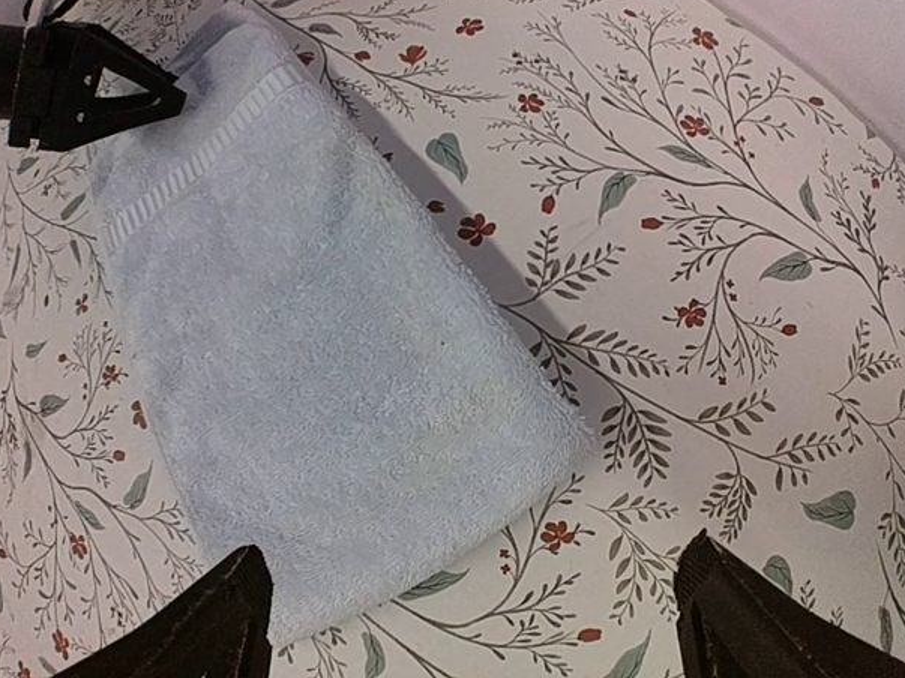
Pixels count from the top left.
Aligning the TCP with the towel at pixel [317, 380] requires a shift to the left.
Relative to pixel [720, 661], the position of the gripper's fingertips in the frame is higher.
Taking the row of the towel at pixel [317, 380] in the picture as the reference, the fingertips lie below it.
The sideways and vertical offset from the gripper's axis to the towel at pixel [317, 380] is 6.9 centimetres left and 3.5 centimetres down.
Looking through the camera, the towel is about 22.5 centimetres away.
